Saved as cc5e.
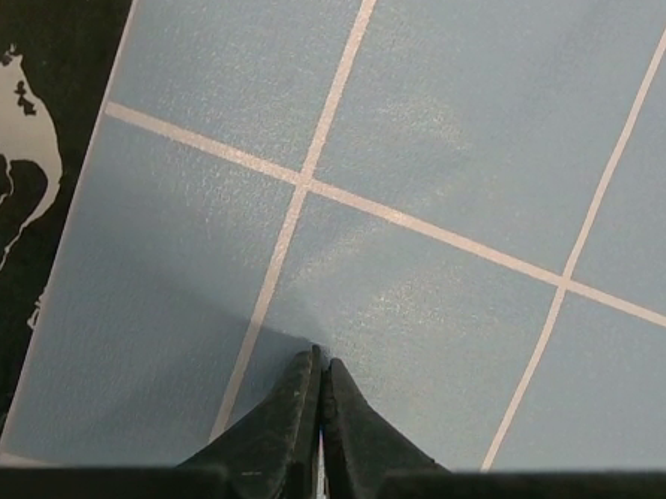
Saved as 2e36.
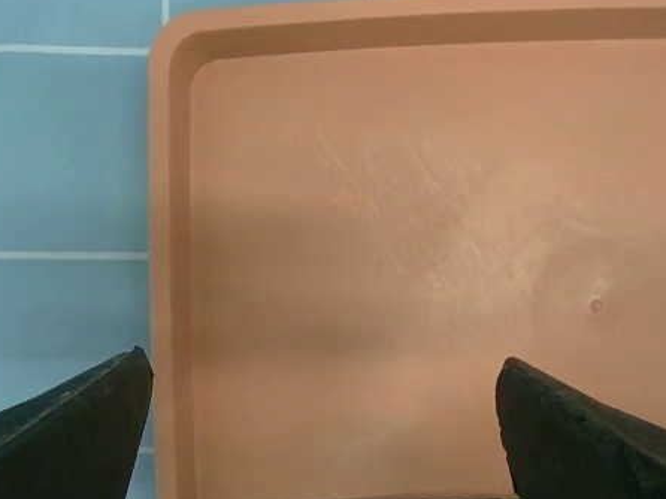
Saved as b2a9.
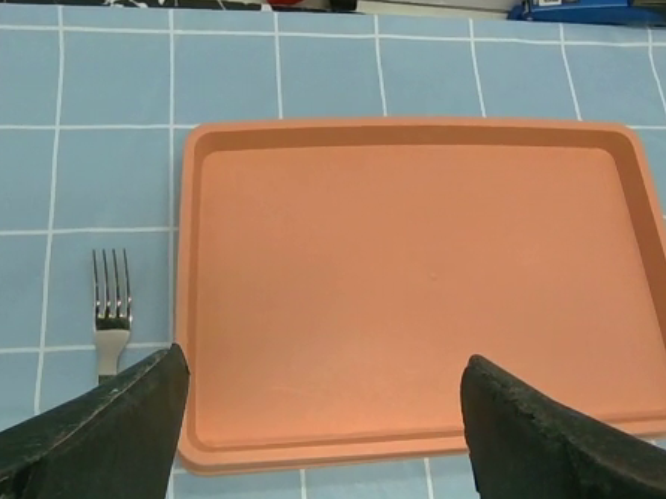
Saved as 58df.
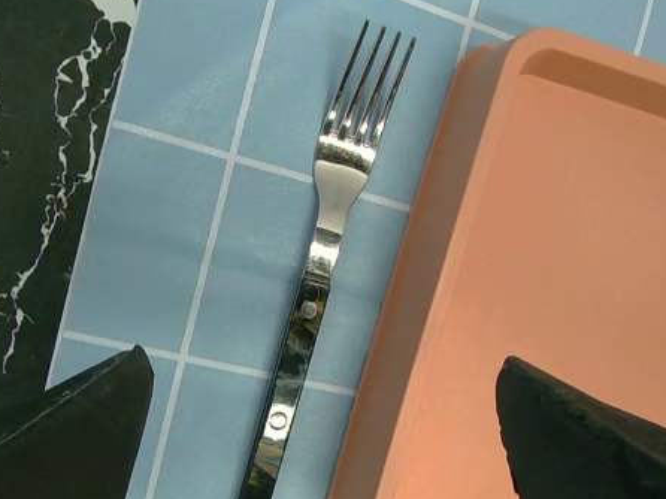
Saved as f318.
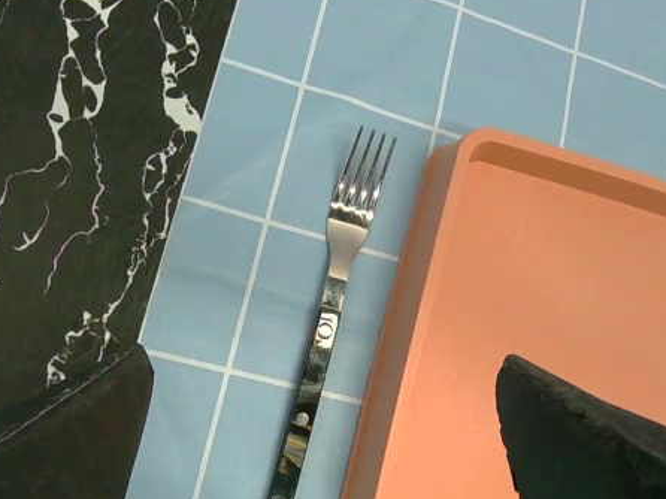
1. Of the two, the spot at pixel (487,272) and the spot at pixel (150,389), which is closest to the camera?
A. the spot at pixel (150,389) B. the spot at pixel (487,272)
A. the spot at pixel (150,389)
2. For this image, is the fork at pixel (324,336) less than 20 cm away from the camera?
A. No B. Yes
A. No
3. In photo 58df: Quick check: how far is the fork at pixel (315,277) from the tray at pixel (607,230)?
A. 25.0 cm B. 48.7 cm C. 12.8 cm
C. 12.8 cm
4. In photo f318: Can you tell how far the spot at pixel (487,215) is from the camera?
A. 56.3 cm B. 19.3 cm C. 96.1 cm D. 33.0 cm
D. 33.0 cm
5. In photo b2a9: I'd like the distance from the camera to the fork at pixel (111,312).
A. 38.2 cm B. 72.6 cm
A. 38.2 cm
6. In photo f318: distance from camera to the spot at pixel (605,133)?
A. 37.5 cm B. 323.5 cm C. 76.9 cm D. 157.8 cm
A. 37.5 cm
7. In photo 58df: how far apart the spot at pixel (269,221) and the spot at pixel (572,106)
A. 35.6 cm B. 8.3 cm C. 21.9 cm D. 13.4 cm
D. 13.4 cm
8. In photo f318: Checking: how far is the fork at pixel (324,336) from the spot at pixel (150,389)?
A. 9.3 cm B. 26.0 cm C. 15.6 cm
C. 15.6 cm
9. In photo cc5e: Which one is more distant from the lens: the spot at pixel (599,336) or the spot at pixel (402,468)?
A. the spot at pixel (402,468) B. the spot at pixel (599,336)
B. the spot at pixel (599,336)
